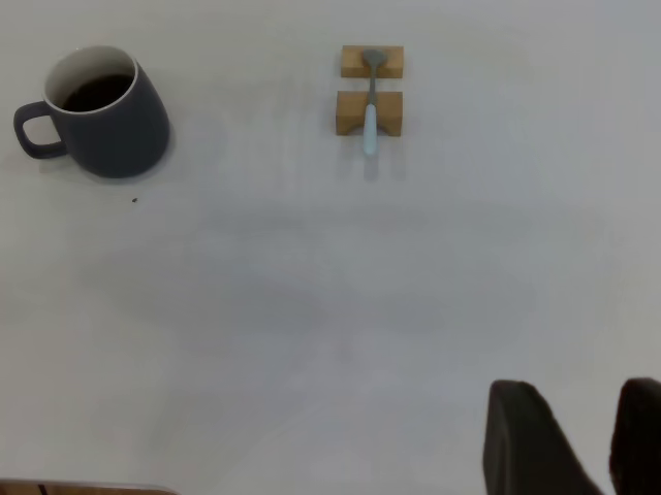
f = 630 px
To crop this photo so the wooden block at (354, 67) is cut out but the cup stays in, which side should be trimmed: right or left?
right
Would you be wrong to say the cup is in neither the centre nor the left of the picture?
yes
